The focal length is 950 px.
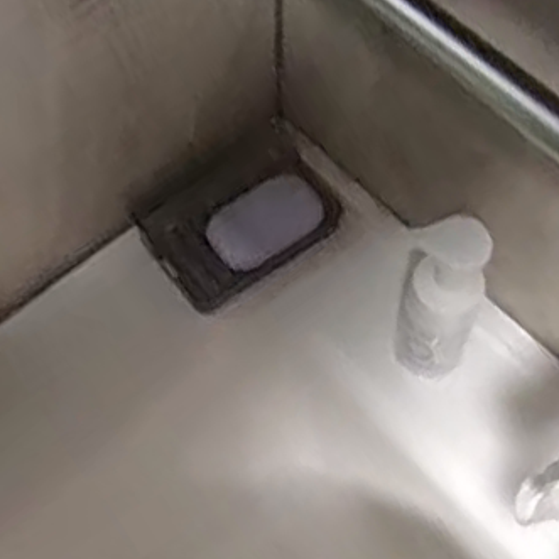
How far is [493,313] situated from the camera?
0.657m

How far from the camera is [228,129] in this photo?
729 millimetres

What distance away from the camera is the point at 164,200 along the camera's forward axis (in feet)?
2.407

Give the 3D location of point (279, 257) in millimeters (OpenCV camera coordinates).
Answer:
(0, -15, 698)

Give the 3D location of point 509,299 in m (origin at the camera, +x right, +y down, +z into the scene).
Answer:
(0.160, 0.015, 0.662)

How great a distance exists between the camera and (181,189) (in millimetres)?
737

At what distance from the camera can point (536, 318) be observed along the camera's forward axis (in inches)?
25.82

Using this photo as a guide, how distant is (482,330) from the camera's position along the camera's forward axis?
2.163 ft

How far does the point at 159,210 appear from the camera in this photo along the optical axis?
2.414 feet

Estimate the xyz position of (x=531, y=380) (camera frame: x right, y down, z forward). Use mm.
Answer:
(175, 71, 657)

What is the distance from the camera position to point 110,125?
24.42 inches

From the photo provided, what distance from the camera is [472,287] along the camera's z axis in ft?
1.921
